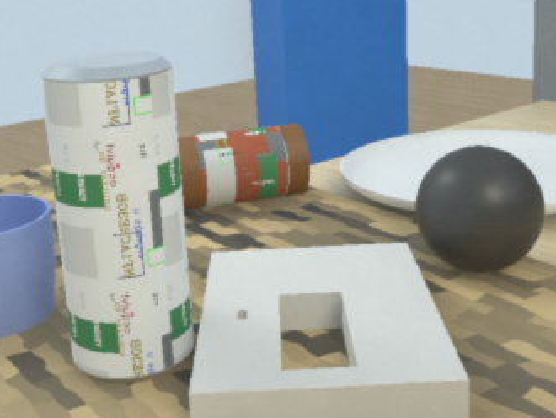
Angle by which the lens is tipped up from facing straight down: 72°
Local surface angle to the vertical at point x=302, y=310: 0°
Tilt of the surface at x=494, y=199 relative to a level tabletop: 64°
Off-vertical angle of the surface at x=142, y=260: 0°
